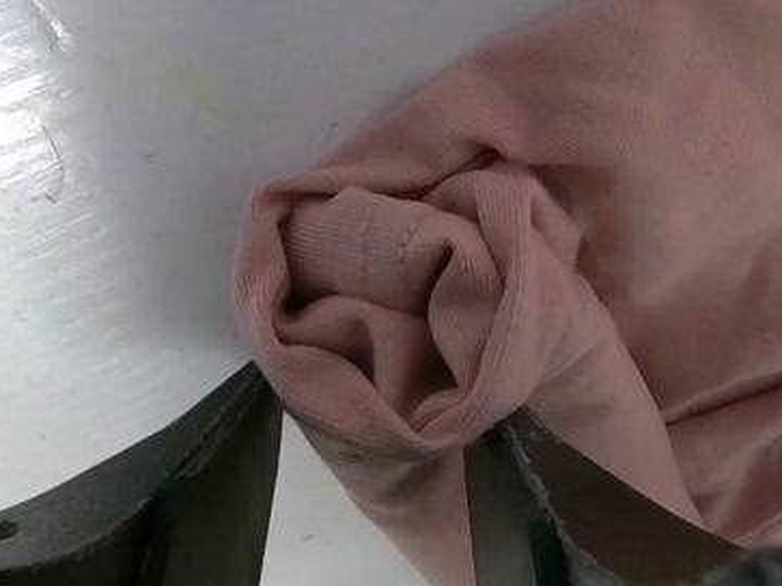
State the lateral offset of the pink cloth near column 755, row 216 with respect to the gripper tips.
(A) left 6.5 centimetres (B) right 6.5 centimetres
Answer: B
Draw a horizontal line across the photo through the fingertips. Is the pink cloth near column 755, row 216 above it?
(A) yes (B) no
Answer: A
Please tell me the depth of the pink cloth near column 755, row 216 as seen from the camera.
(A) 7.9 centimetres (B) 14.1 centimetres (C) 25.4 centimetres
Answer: B
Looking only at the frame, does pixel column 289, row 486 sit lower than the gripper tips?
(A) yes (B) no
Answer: A
